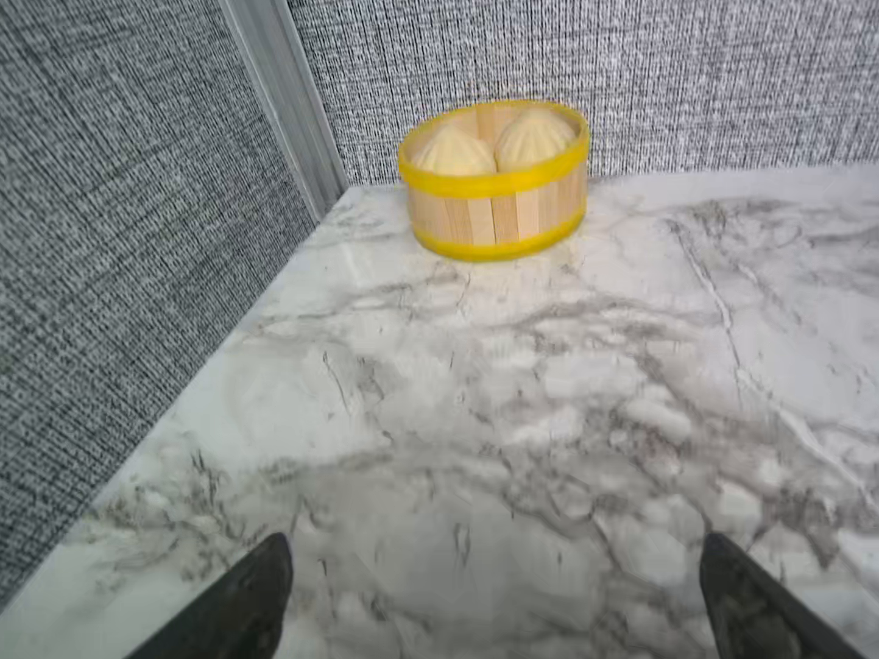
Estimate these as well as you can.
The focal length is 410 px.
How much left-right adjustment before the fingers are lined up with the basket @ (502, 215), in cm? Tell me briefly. About 1.3 centimeters to the right.
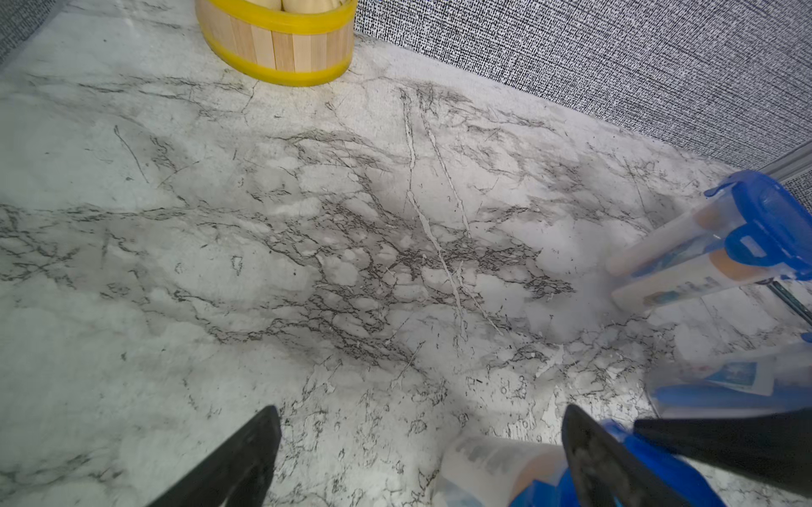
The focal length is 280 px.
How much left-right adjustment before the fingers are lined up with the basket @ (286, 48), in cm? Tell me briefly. About 12.5 centimeters to the left.
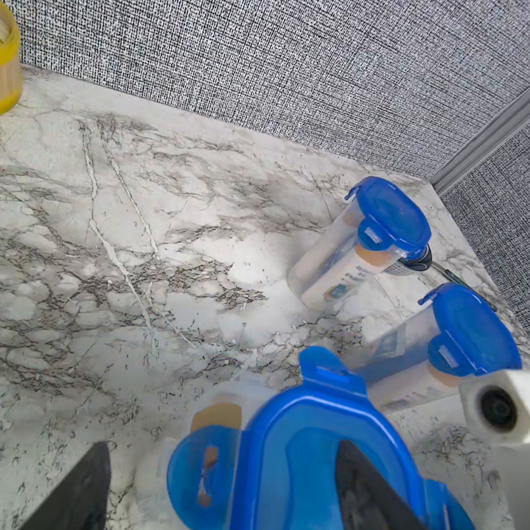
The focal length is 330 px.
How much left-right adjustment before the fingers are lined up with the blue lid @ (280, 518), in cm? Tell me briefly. About 2.3 centimeters to the right.
